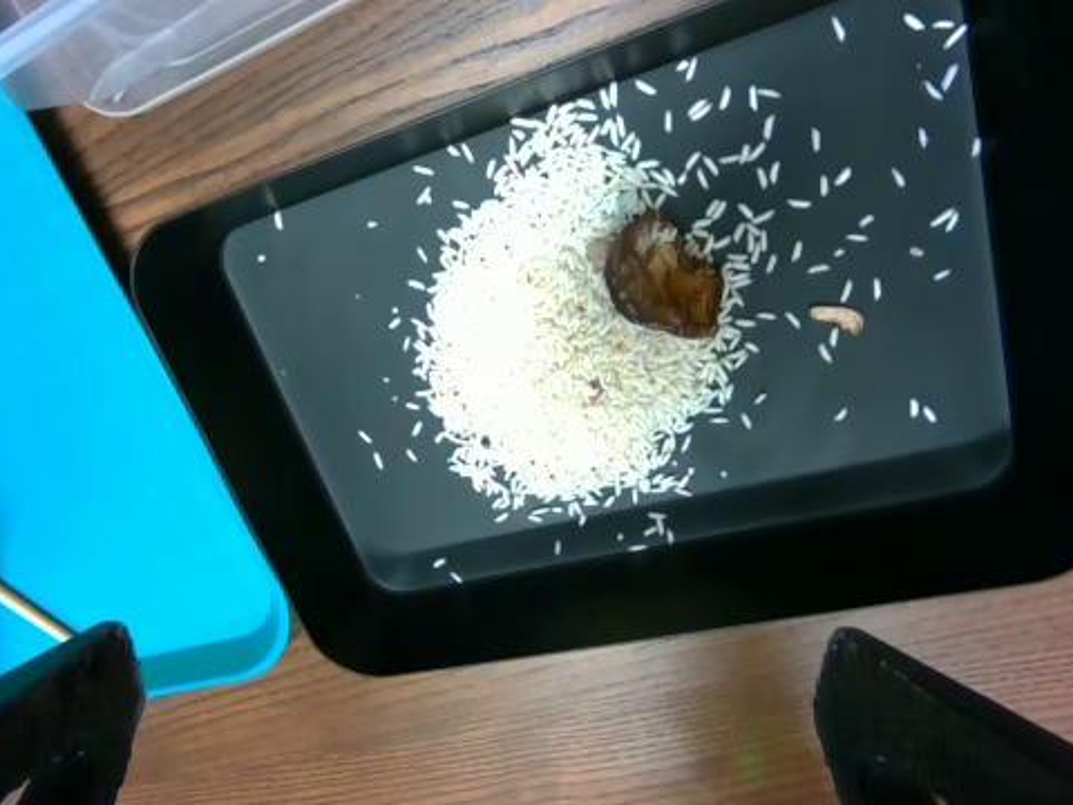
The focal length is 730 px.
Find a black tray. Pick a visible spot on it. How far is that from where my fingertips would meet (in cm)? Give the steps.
Where the fingertips would meet: at (472, 666), depth ≈ 9.5 cm
Black tray: at (1060, 468), depth ≈ 22.6 cm
Ahead = object depth − fingertip depth = 22.6 − 9.5 = 13.1 cm
Right of the fingertips ≈ 18.5 cm
Down from the fingertips ≈ -1.3 cm
Distance = √(ahead² + right² + down²) = √(13.1² + 18.5² + (-1.3)²) = 22.7 cm
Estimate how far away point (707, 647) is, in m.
0.300
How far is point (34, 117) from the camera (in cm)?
26.6
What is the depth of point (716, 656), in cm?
30.1
